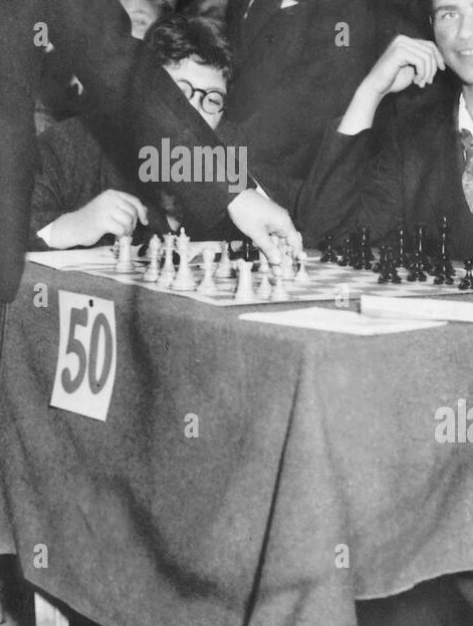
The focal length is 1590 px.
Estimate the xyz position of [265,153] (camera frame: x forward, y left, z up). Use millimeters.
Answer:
(3321, -61, 333)

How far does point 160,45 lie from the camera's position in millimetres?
3348

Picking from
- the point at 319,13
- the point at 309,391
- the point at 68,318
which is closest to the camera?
the point at 309,391

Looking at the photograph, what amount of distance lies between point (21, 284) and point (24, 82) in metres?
0.38

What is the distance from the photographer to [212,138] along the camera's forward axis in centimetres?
320

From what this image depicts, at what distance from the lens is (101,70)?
121 inches

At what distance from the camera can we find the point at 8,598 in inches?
150

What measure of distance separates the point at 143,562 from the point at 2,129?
80cm

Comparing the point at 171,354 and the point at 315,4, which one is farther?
the point at 315,4

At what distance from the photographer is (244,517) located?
8.24 ft

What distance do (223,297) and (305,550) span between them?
51 cm

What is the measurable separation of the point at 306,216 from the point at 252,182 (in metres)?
0.13

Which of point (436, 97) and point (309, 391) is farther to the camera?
point (436, 97)

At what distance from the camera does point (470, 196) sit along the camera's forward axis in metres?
3.09

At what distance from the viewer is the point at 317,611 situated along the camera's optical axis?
2.41 metres

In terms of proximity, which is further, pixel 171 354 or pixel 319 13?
pixel 319 13

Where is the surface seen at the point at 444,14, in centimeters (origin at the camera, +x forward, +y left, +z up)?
(315, -41, 60)

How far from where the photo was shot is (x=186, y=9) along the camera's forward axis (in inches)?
139

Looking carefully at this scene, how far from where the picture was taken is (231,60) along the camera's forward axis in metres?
3.46

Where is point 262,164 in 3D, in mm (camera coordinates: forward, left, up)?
(3318, -55, 312)

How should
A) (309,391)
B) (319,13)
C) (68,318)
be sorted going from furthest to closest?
(319,13), (68,318), (309,391)

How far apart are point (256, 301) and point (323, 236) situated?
60 centimetres

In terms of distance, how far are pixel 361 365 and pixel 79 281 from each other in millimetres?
683
